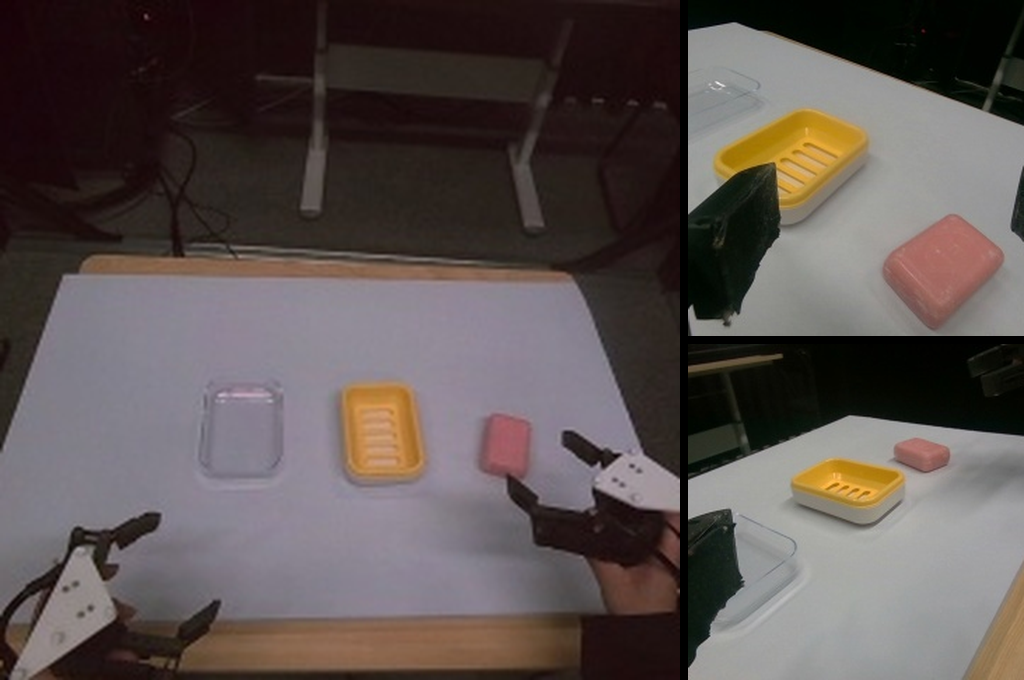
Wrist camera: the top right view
width across the pink soap bar @ (943, 268) (mm) = 52
object length the pink soap bar @ (943, 268) (mm) = 76
closer one (the yellow slotted soap dish @ (795, 164), the pink soap bar @ (943, 268)) = pink soap bar
